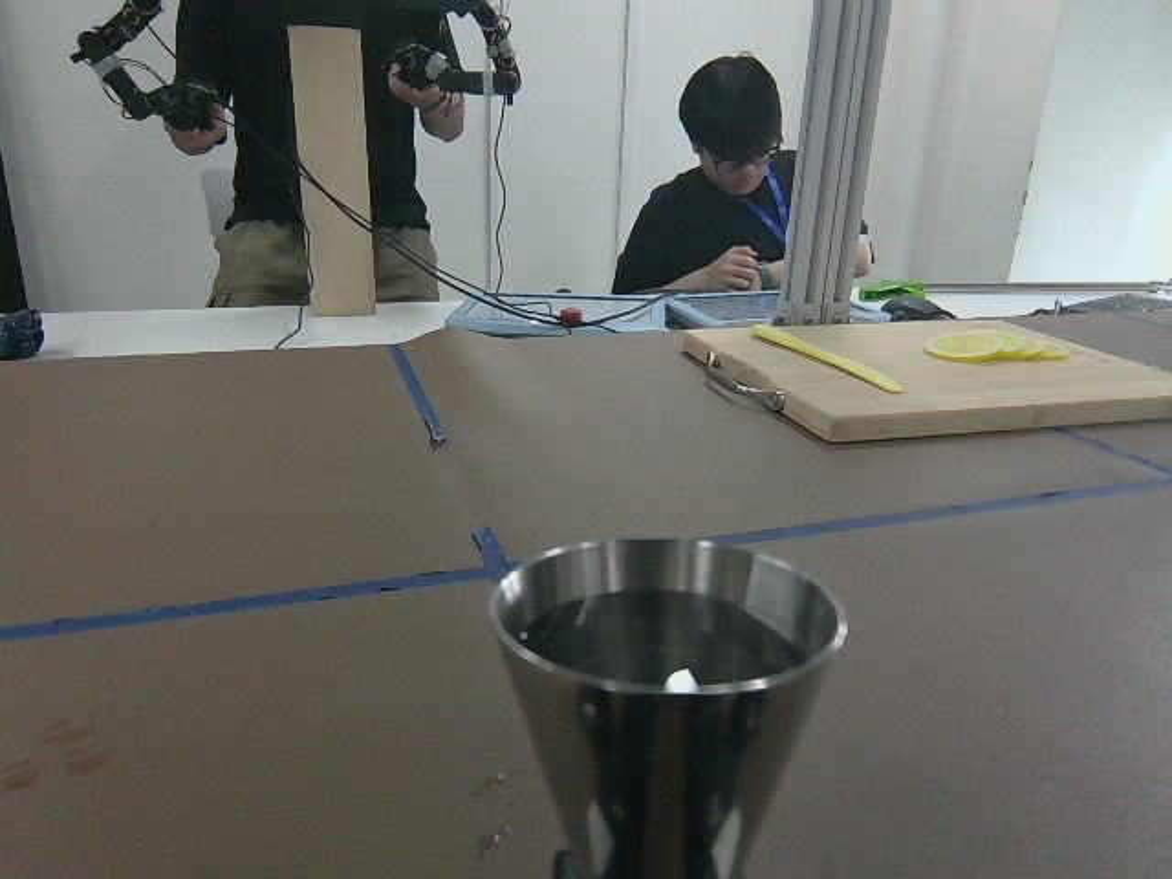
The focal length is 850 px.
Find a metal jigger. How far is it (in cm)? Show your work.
Pixel: (619, 713)
Opposite edges: (524, 709), (808, 709)
Size in the image = 808 - 524 = 284 px
Physical size ~ 5.3 cm
Depth = focal length * physical size / size in the image = 850 * 5.3 / 284 = 15.9 cm
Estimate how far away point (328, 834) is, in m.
0.229
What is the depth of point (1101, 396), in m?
0.580
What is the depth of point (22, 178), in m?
2.082
